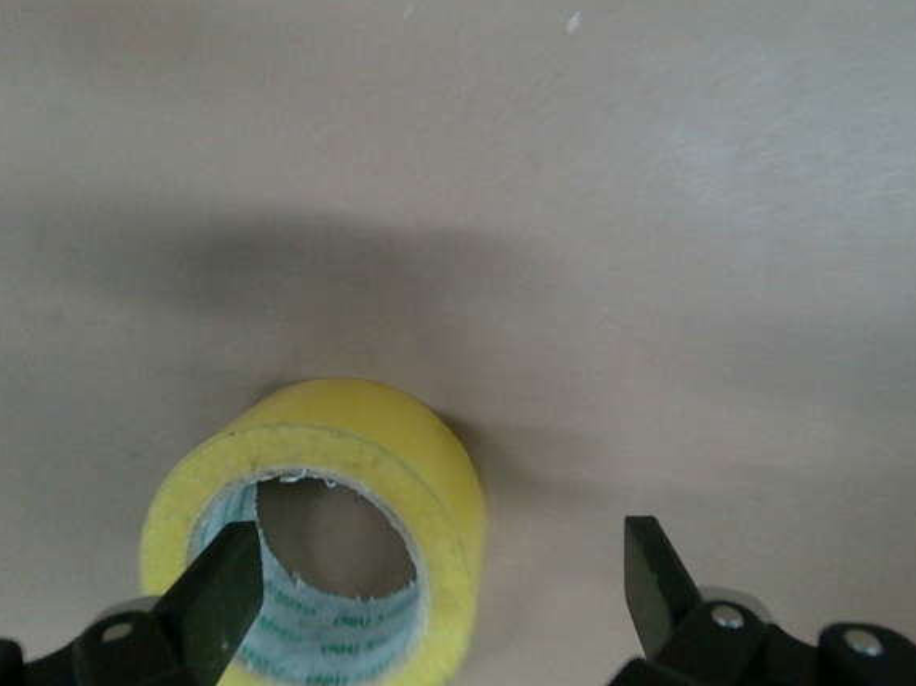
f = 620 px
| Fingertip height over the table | 5.8cm |
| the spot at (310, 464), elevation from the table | 4.5cm |
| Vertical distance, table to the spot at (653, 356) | 0.0cm |
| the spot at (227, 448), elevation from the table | 4.5cm |
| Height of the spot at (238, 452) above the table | 4.5cm |
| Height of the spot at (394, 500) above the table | 4.5cm |
